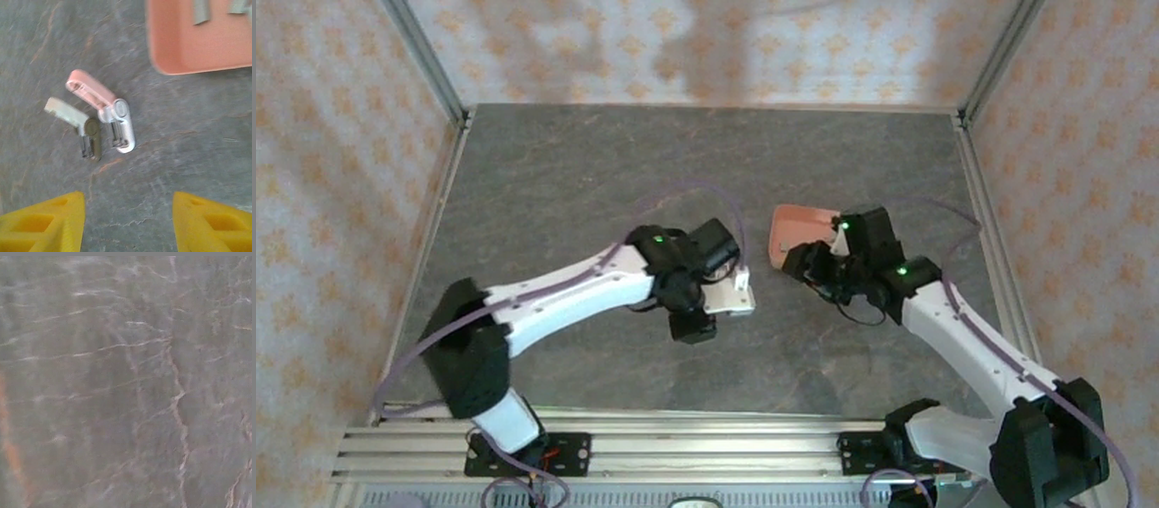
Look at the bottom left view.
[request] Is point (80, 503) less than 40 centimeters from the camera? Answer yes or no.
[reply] yes
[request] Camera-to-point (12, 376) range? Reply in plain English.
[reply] 18.5 centimeters from the camera.
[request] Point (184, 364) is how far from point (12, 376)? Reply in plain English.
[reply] Close to 8.0 centimeters.
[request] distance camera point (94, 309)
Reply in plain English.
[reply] 17.9 centimeters from the camera.
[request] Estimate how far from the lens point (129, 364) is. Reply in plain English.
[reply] Its depth is about 18.2 centimeters.
